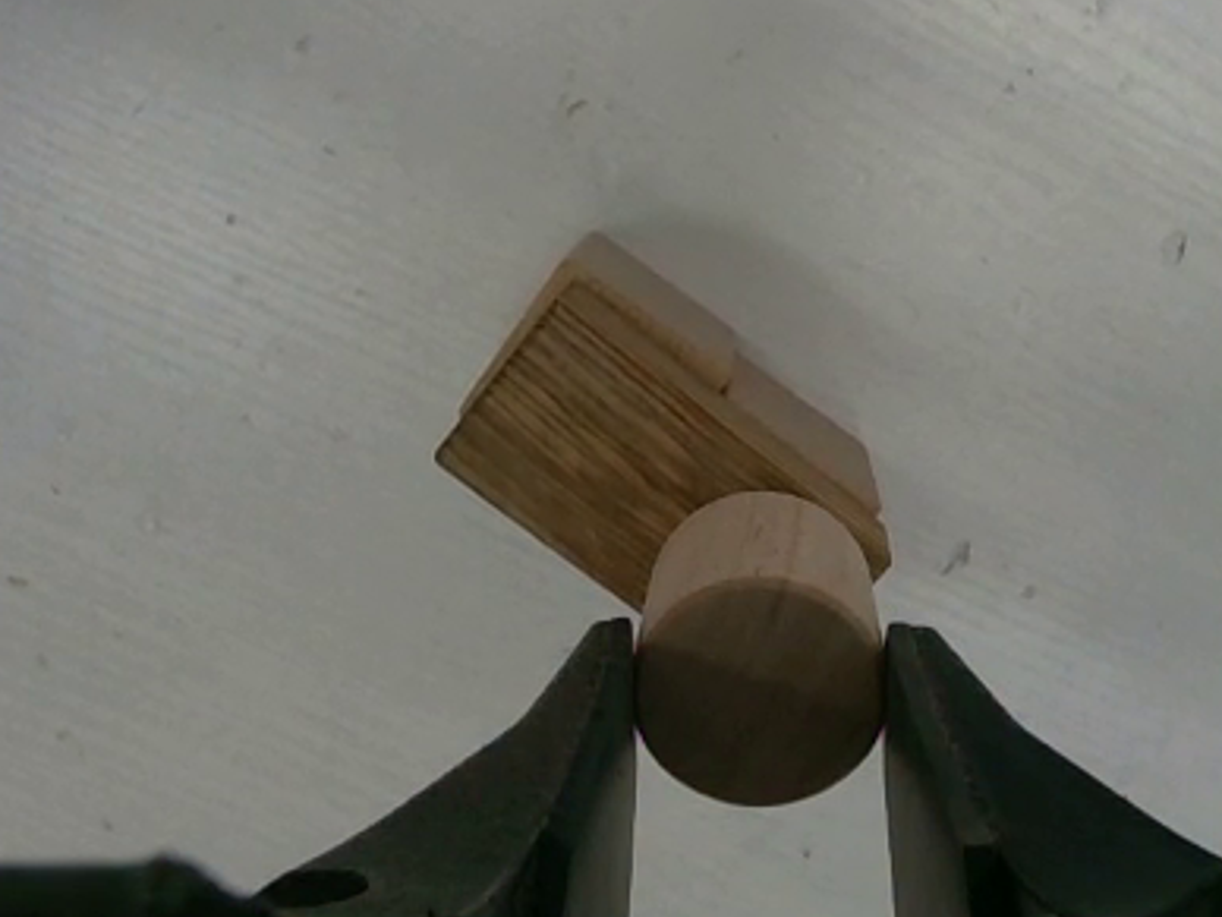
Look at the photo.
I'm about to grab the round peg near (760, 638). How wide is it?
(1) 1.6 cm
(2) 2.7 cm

(2)

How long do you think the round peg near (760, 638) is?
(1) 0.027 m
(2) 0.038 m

(2)

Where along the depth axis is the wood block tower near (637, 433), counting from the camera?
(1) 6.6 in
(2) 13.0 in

(1)

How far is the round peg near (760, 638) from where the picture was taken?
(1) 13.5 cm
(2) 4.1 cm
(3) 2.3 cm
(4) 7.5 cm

(1)

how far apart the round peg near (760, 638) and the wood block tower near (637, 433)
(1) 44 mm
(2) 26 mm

(1)

